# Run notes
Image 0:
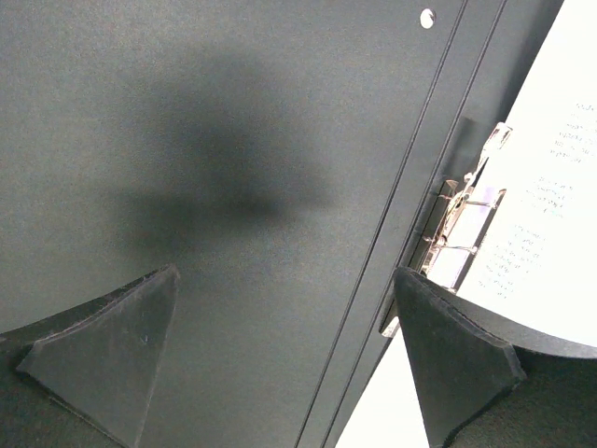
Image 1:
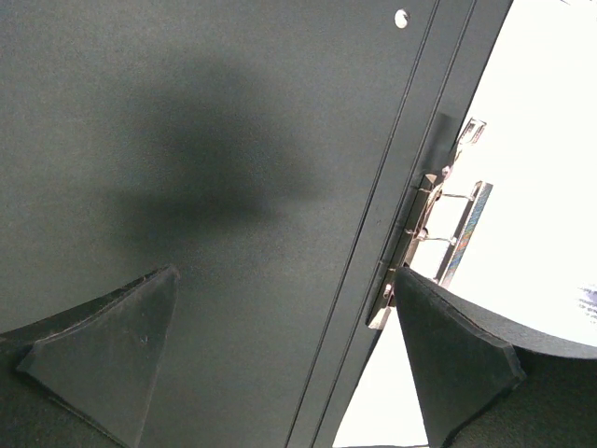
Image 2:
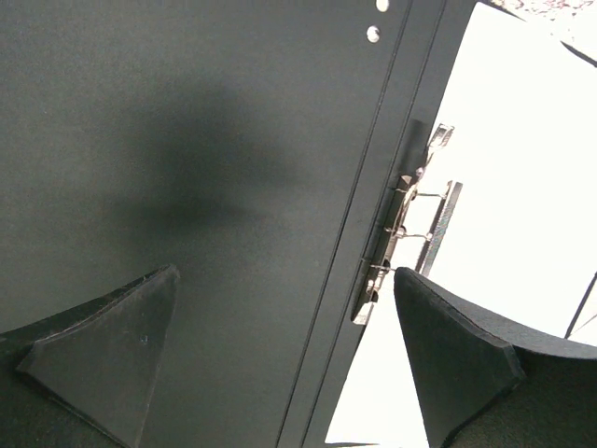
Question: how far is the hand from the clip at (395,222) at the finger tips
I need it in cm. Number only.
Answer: 9.3

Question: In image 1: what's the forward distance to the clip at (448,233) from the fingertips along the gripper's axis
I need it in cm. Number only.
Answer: 4.4

